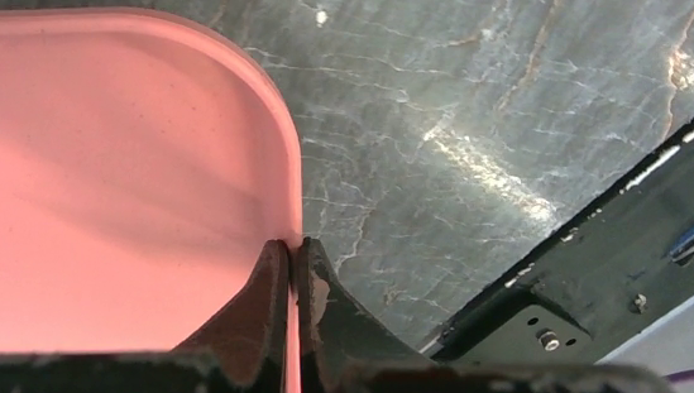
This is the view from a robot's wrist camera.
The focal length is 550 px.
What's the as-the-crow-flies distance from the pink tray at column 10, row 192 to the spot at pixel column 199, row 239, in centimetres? 5 centimetres
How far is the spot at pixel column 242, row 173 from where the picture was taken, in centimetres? 14 centimetres
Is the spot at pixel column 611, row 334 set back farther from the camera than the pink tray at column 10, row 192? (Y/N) Y
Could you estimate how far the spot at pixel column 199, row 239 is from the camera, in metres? 0.16 metres
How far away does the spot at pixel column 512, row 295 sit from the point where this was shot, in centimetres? 29 centimetres
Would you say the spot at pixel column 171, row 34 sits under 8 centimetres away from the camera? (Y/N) N
